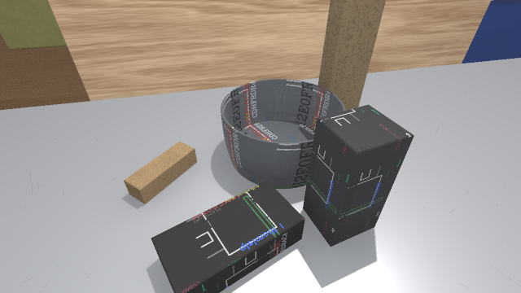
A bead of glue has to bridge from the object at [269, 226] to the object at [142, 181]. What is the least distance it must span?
2.3 in.
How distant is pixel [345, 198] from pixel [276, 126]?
6.8 in.
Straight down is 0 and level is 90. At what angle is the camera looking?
51°.
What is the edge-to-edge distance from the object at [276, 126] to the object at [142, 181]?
1.3 in.
